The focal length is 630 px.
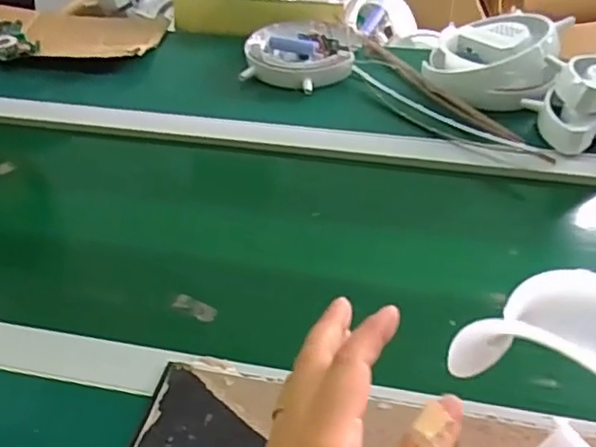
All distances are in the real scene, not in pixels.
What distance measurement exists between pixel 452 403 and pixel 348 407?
4.4cm

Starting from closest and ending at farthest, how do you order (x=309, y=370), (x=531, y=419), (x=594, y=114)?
(x=309, y=370) → (x=531, y=419) → (x=594, y=114)

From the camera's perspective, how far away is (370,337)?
29.1cm

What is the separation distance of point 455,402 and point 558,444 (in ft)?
0.454

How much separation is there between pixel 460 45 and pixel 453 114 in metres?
0.134

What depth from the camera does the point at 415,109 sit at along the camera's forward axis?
29.60 inches

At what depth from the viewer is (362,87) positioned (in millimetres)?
794

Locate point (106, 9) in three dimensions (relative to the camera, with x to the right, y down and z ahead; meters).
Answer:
(-0.322, -0.360, 1.066)

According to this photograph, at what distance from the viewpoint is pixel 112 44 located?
880mm

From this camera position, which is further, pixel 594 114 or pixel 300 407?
pixel 594 114

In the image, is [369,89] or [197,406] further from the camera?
[369,89]

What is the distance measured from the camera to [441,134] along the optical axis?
2.325 ft

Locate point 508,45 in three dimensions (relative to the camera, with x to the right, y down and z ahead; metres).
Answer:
(0.251, -0.212, 0.756)

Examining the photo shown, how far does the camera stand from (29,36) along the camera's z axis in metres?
0.896

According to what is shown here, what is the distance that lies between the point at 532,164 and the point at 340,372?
458 mm

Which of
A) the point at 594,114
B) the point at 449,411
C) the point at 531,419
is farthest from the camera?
the point at 594,114

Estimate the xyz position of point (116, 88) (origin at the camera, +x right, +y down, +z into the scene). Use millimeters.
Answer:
(-236, -175, 820)

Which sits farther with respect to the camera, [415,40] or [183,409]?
[415,40]

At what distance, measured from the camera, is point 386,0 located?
1.069 meters

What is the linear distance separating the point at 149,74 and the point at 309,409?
2.180 ft

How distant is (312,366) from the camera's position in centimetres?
30.0

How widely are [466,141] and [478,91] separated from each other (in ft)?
0.334

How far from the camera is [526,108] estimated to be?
730 millimetres
